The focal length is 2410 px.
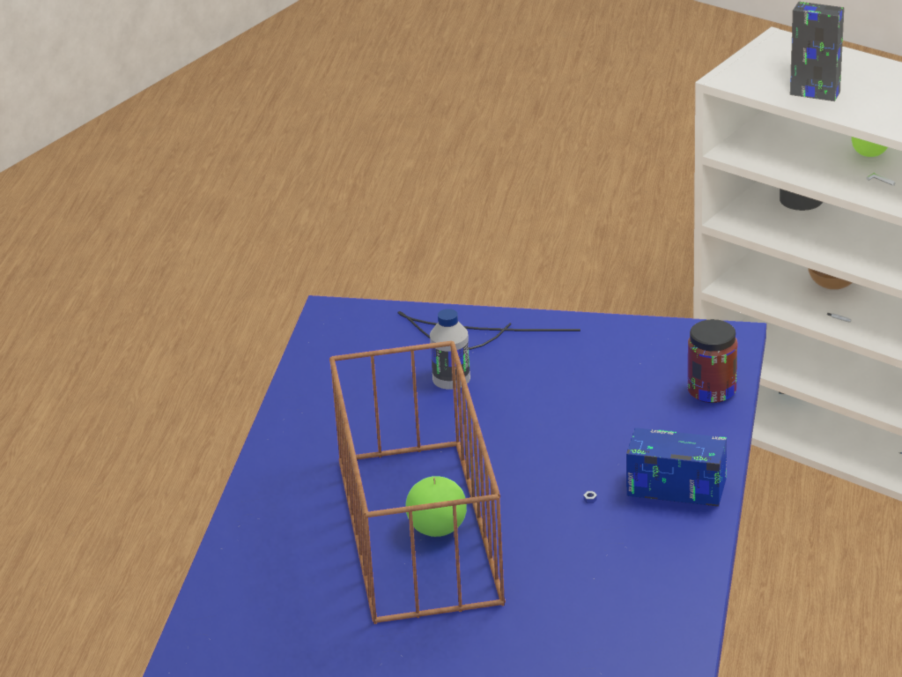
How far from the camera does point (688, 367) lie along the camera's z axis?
354.2 centimetres

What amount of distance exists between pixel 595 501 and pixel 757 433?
174.2 centimetres

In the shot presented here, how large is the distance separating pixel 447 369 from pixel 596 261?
213.2 centimetres

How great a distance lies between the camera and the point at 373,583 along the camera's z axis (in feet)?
10.262

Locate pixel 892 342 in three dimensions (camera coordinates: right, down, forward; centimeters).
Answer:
(87.0, 0.8, 473.9)

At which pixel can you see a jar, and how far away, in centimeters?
[712, 360], 349.9 centimeters

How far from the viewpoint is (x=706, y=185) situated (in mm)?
4801

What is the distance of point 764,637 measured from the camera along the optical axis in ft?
14.866

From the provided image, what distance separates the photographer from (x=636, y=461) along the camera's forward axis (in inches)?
131.15

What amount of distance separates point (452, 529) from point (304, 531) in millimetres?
211

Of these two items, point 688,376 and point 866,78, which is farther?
point 866,78

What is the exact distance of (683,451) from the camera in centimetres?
332.5

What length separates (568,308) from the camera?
5518mm

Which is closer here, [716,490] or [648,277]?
[716,490]

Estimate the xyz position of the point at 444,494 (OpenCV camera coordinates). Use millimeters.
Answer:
(-9, 213, 3273)

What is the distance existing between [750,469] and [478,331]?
139.2 centimetres

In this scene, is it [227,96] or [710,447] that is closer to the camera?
[710,447]

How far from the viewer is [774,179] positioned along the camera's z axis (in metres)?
4.667
